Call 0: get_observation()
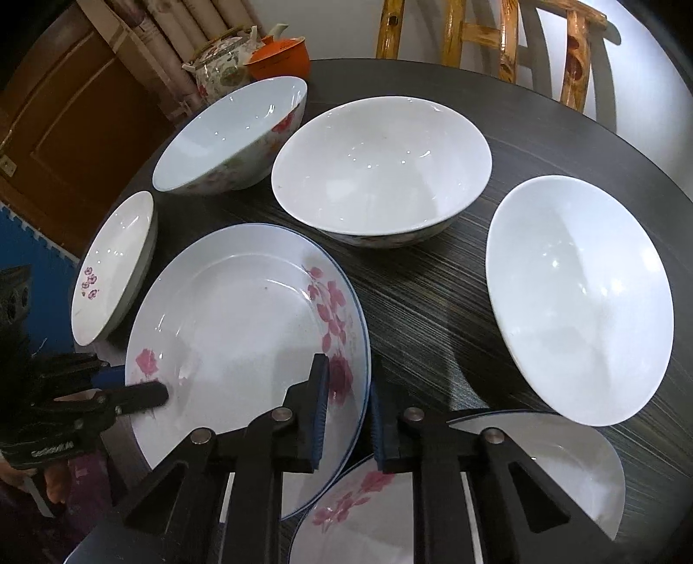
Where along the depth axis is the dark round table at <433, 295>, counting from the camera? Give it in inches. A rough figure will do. 5 in
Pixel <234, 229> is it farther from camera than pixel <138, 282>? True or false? false
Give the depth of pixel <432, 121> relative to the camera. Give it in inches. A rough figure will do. 5 in
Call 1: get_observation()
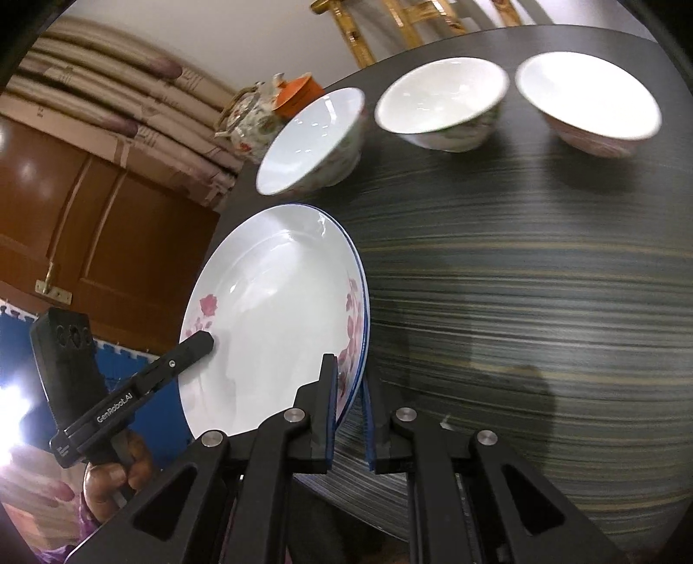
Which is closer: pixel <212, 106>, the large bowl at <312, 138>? the large bowl at <312, 138>
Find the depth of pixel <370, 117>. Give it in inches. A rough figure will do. 11 in
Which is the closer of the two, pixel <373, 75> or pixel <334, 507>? pixel <334, 507>
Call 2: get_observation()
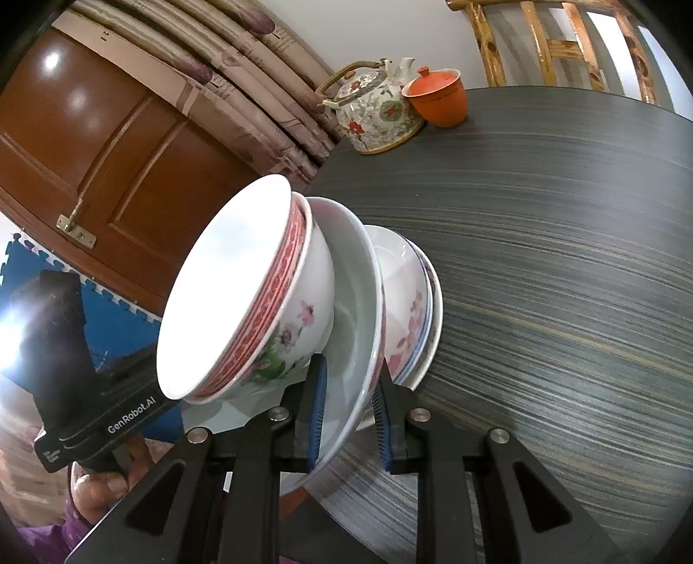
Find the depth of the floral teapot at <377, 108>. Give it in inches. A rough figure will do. 12 in
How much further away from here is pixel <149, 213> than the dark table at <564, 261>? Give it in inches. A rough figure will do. 20 in
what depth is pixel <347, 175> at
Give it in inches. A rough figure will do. 15 in
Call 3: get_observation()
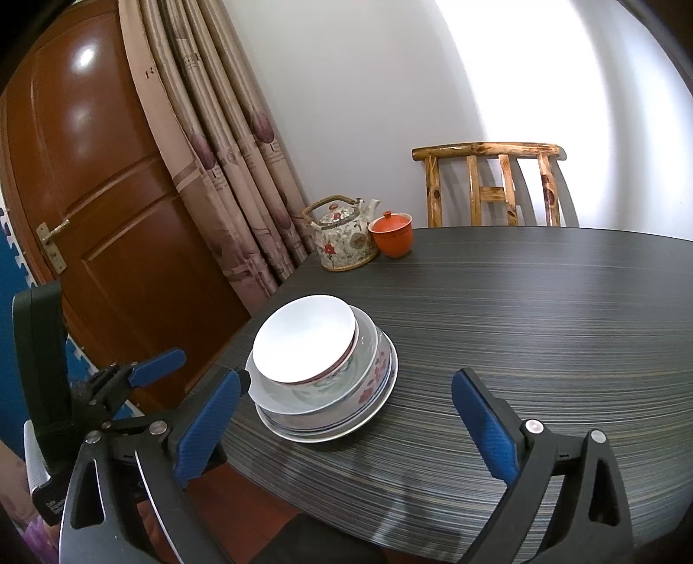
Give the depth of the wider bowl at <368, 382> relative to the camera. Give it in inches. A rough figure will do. 9 in
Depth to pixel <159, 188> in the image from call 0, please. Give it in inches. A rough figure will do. 6 in
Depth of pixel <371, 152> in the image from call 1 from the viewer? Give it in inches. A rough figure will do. 10 in
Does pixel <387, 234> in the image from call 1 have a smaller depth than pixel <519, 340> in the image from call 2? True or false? false
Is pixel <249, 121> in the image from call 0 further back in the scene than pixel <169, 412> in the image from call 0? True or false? true
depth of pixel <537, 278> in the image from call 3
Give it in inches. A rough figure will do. 14 in
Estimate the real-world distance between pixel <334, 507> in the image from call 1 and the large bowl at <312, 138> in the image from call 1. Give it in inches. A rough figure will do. 15 in
